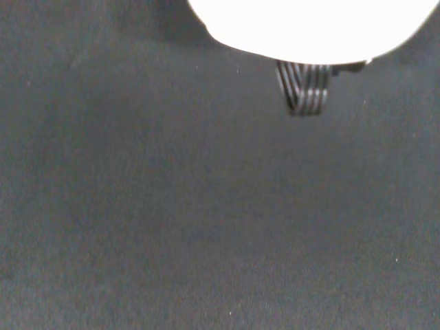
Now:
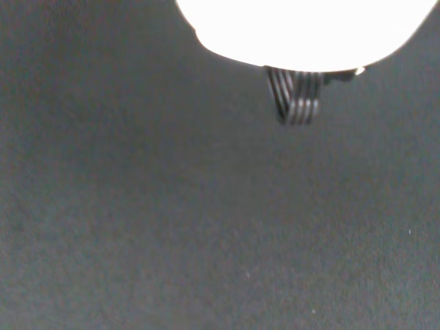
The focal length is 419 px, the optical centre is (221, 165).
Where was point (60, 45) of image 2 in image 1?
[49, 108]
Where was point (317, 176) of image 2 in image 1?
[294, 208]
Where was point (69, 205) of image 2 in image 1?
[55, 251]
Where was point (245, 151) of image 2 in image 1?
[220, 188]
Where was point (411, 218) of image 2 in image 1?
[397, 245]
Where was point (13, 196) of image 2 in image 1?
[5, 245]
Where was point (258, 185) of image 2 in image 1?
[235, 220]
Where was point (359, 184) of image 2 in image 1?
[337, 213]
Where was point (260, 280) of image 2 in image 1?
[245, 319]
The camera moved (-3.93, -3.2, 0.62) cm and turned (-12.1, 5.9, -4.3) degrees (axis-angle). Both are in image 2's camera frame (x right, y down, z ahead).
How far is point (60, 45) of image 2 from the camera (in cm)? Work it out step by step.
Match in image 1: (49, 108)
Lens distortion: small
With the camera's turn undone = (49, 108) rotated by (12.1, -5.9, 4.3) degrees = (-7, -8)
Parallax in x = -7 - 60 = -67 px
Pixels from centre = -7 - 221 = -228 px
Depth = (focal length · move right - pixels from centre · move ahead) / parallax = (419 · (-3.93) - (-228) · 0.62) / (-67) = (-1646.67 - (-141.36)) / (-67) = -1505.31 / (-67) = 22.5 cm
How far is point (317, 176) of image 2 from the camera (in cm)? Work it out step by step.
Match in image 1: (294, 208)
Lens distortion: small
With the camera's turn undone = (294, 208) rotated by (12.1, -5.9, 4.3) degrees = (250, 123)
Parallax in x = 250 - 317 = -67 px
Pixels from centre = 250 - 221 = 29 px
Depth = (focal length · move right - pixels from centre · move ahead) / parallax = (419 · (-3.93) - 29 · 0.62) / (-67) = (-1646.67 - 17.98) / (-67) = -1664.65 / (-67) = 24.8 cm
